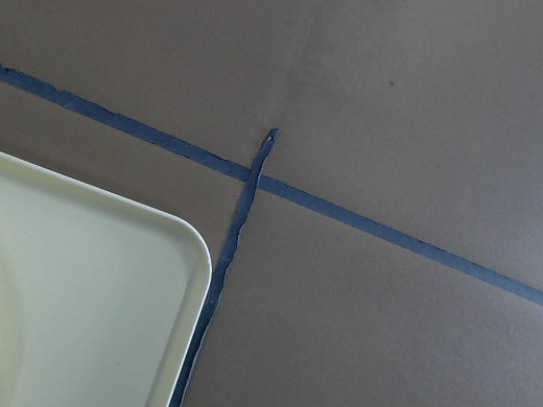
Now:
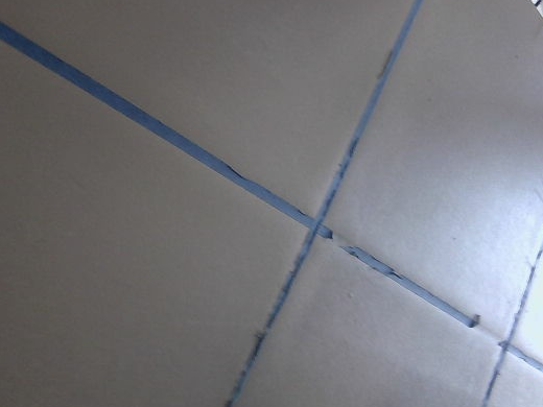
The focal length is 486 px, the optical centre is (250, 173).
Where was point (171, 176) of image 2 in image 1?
[515, 322]
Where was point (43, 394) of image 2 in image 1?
out of view
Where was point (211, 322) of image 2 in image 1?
out of view
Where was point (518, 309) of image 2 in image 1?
out of view
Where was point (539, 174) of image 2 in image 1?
out of view
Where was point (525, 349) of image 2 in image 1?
out of view
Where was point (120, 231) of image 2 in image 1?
[485, 385]
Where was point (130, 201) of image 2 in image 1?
[487, 355]
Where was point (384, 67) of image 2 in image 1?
out of view
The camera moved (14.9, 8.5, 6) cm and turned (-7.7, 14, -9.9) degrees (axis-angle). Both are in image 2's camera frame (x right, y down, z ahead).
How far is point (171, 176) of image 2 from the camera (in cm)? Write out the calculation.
In image 1: (515, 322)
Lens distortion: small
Corrected for the turn = (515, 322) rotated by (7.7, -14, 9.9) degrees = (351, 272)
Disparity in x = 351 − 171 = 180 px
Pixels from centre = 351 − 250 = 101 px
Depth = (focal length × move right − pixels from centre × move ahead) / disparity = (486 × 14.9 − 101 × 6) / 180 = (7241.4 − 606) / 180 = 6635.4 / 180 = 36.9 cm
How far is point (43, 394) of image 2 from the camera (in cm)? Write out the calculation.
In image 1: out of view, so can't triangulate
Estimated depth ≈ 32.9 cm
